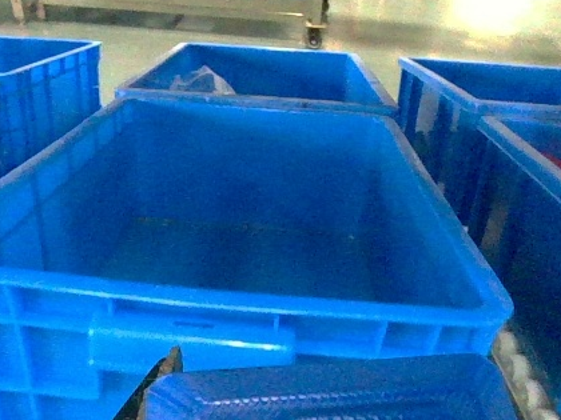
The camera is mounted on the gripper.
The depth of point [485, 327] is 10.3 in.
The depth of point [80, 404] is 11.6 in.
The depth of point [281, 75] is 42.2 in.
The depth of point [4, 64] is 41.9 in.
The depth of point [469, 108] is 26.9 in.
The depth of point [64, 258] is 18.1 in.
